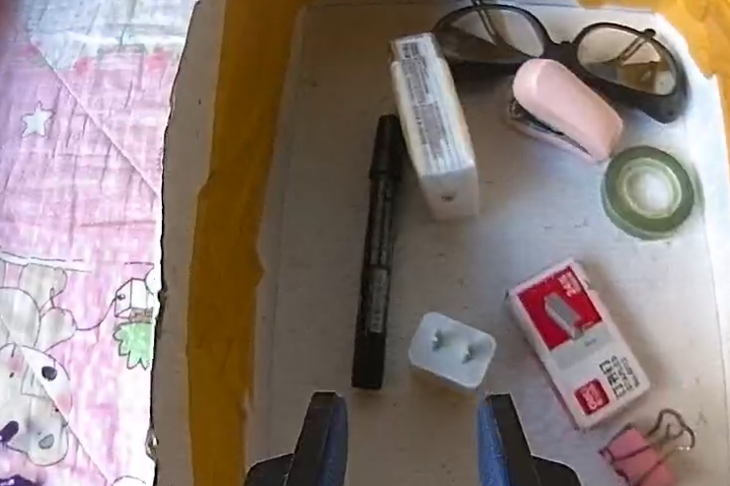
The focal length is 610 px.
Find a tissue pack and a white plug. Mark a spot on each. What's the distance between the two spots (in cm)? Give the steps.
Tissue pack: pixel (432, 125), depth ≈ 25.0 cm
White plug: pixel (452, 352), depth ≈ 23.1 cm
Gap across the image ≈ 9.1 cm
Depth gap = 25.0 - 23.1 = 1.9 cm
Distance = √(gap across the image² + depth gap²) = √(9.1² + 1.9²) = 9.3 cm
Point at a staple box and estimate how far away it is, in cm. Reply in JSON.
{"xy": [578, 329], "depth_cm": 25.7}
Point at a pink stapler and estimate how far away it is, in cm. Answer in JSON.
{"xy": [565, 107], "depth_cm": 27.2}
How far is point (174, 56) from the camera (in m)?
0.338
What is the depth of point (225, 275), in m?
0.222
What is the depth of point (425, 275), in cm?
28.4
